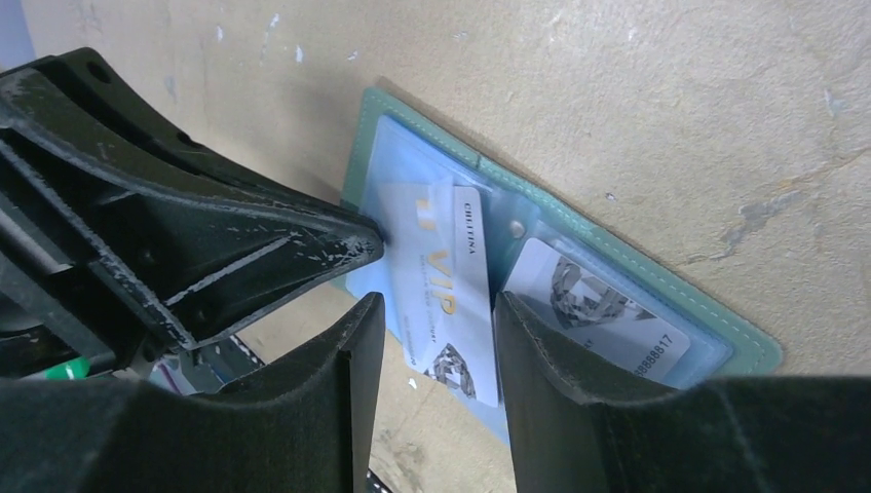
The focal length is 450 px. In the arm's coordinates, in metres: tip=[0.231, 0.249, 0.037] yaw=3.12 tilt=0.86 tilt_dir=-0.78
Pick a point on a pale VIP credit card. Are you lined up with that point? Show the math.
Pale VIP credit card: at (433, 223)
Spot straight below the gripper: (472, 282)
Error right in the picture: about -0.019 m
Error up in the picture: about 0.019 m
Picture right, in the arm's axes = (cos(yaw), sin(yaw)) = (cos(3.12), sin(3.12)) = (-1.000, 0.022)
Picture up, in the arm's axes = (-sin(yaw), cos(yaw)) = (-0.022, -1.000)
Move = error right * picture right + error up * picture up = -0.019 * (-1.000, 0.022) + 0.019 * (-0.022, -1.000) = (0.019, -0.019) m
Target = tip + move = (0.231, 0.249) + (0.019, -0.019) = (0.250, 0.230) m
Distance to move = sqrt(0.019^2 + (-0.019)^2) = 0.027 m
Lined up (within 0.02 m)? 0.027 >= 0.02, so no
